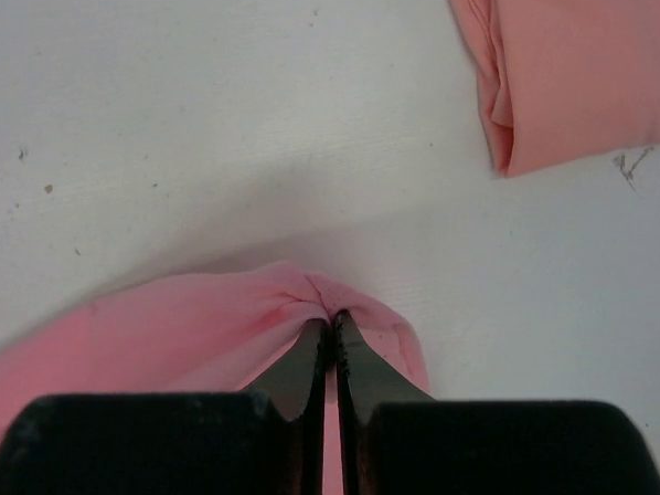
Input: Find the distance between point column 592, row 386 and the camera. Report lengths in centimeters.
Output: 37.4 cm
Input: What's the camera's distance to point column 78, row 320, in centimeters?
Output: 31.1 cm
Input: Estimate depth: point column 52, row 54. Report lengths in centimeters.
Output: 28.7 cm
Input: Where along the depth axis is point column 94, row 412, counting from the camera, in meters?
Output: 0.032 m
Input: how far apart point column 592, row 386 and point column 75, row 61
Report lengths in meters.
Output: 0.477 m
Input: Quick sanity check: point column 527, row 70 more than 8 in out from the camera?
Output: yes
